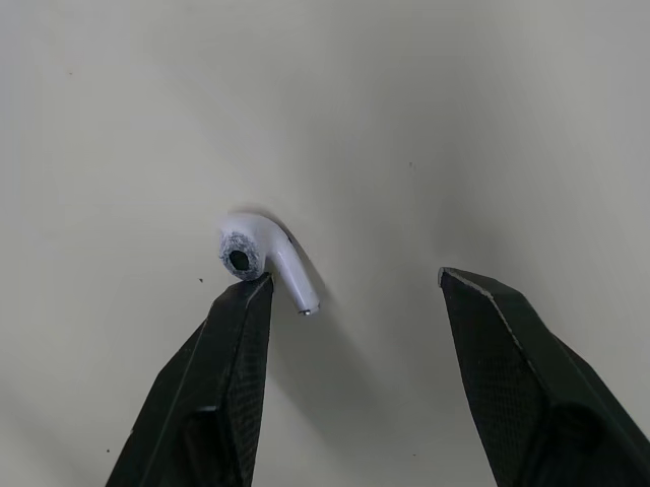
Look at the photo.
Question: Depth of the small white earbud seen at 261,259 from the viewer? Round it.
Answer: 9 cm

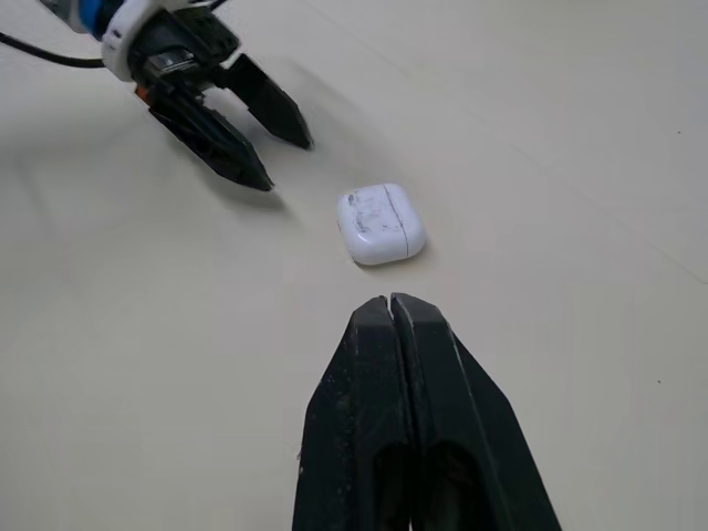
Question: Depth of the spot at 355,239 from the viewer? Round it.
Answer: 24 cm

